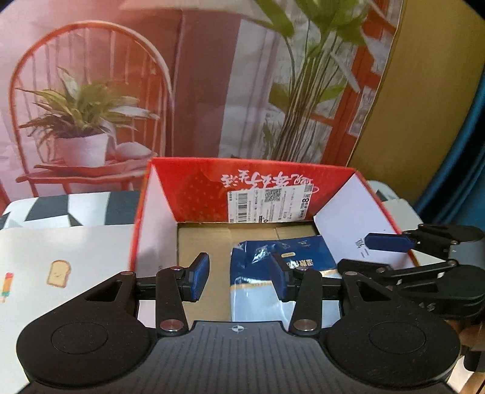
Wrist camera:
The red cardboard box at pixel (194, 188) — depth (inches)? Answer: 11.8 in
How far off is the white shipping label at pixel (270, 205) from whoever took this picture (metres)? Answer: 0.339 m
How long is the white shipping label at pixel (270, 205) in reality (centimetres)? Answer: 13.0 cm
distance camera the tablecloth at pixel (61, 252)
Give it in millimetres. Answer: 271 mm
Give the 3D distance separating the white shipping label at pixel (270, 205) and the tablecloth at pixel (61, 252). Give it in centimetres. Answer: 34.3 cm
